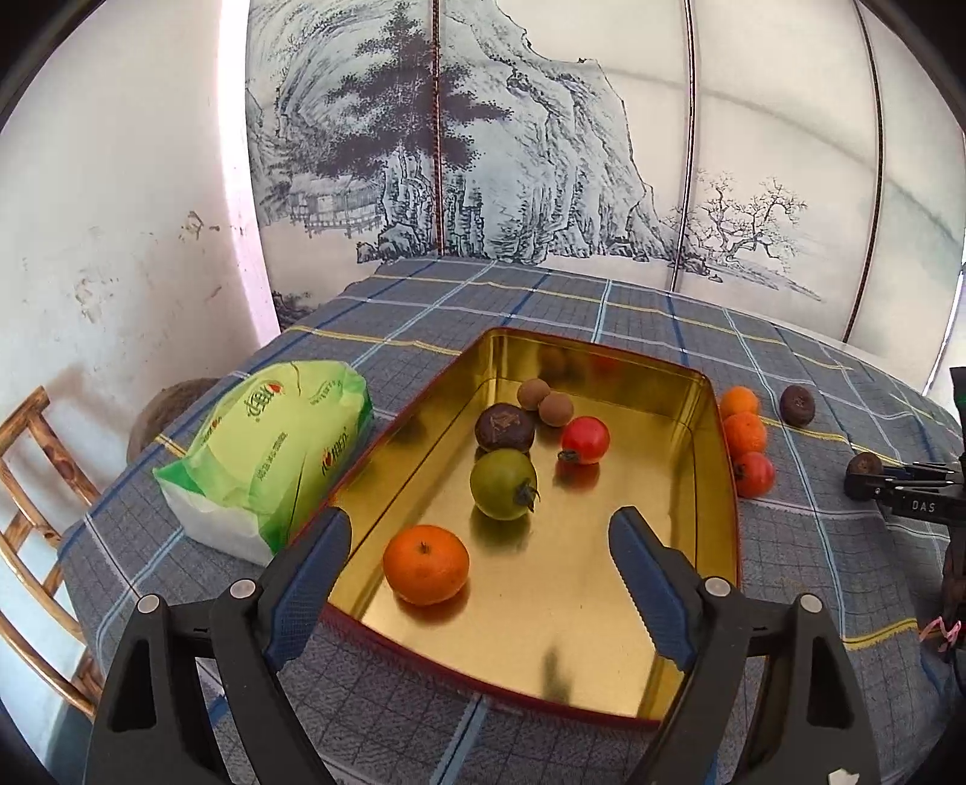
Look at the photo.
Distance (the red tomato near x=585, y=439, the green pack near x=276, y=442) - 17.3 centimetres.
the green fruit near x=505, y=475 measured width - 3.4 centimetres.
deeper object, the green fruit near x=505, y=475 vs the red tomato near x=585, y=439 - The red tomato.
